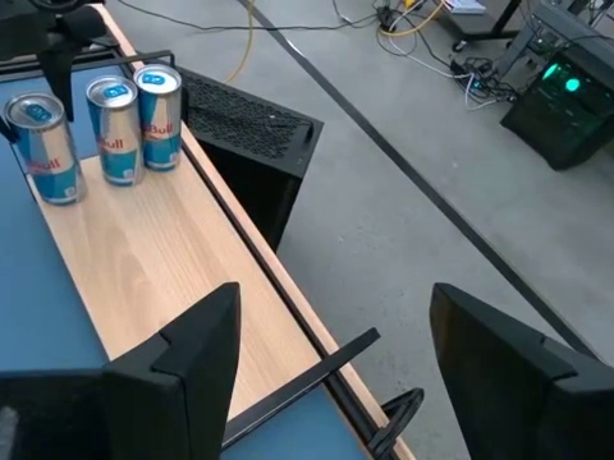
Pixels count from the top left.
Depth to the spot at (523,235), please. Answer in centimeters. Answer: 199.3
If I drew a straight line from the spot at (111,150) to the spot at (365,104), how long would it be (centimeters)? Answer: 196.6
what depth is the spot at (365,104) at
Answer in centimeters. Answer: 227.5
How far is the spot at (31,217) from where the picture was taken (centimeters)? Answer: 52.4
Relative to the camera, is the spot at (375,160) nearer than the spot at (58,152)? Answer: No.
